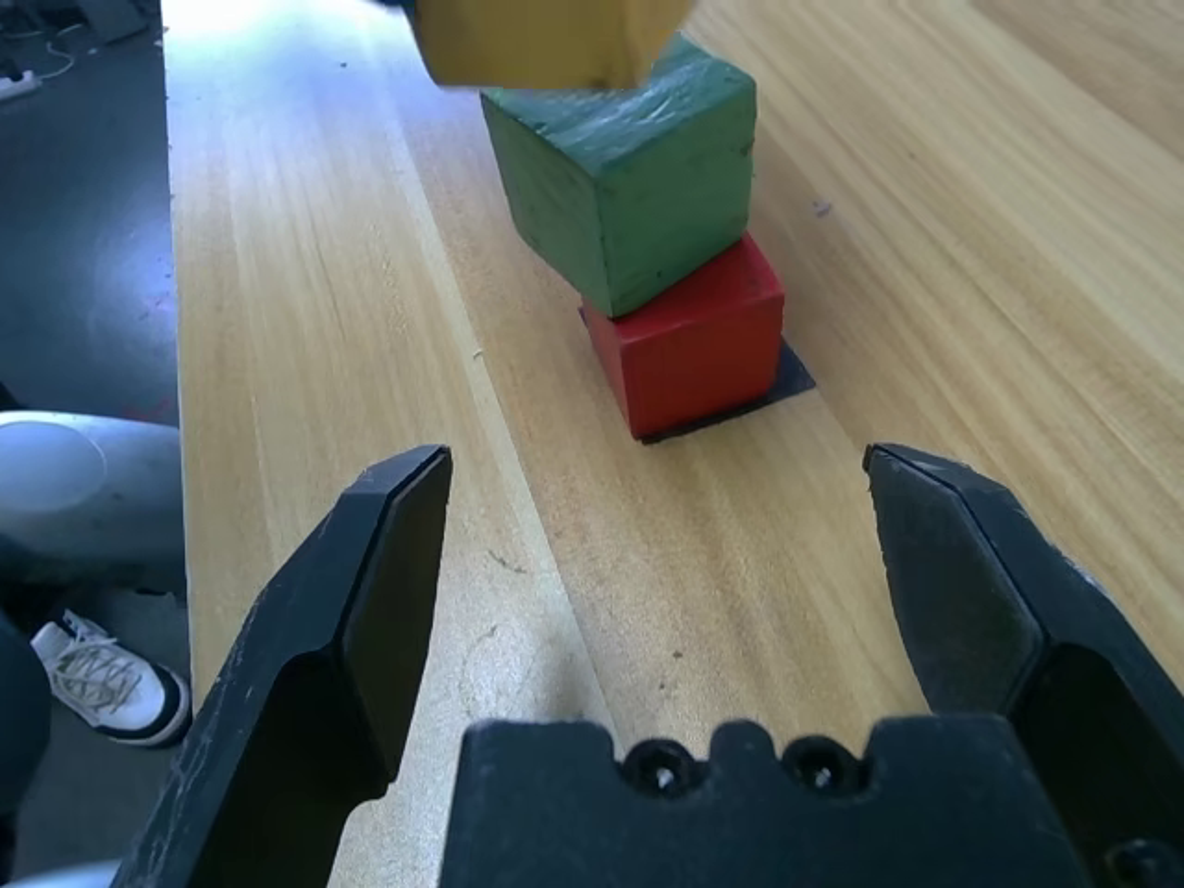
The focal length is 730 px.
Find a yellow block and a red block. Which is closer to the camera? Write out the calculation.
Yellow block: pixel (537, 36), depth ≈ 11.1 cm
Red block: pixel (689, 350), depth ≈ 16.6 cm
Comparison: 11.1 < 16.6
Closer: yellow block
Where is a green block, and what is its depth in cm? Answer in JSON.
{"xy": [629, 176], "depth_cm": 13.3}
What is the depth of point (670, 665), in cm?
15.7
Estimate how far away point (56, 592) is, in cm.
39.7
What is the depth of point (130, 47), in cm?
189.7
